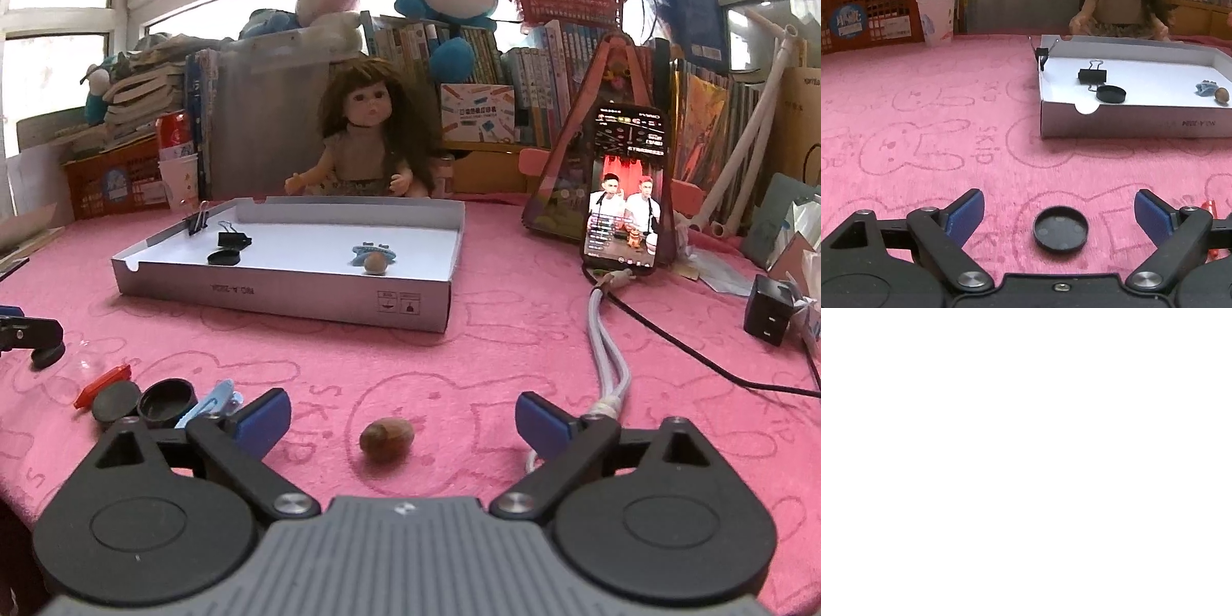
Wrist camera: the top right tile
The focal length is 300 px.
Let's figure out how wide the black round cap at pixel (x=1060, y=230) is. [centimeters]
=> 3.4
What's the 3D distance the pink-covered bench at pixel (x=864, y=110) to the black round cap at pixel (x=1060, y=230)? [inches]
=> 10.7
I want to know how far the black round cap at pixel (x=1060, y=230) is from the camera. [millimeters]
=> 173
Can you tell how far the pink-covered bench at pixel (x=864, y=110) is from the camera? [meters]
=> 0.293
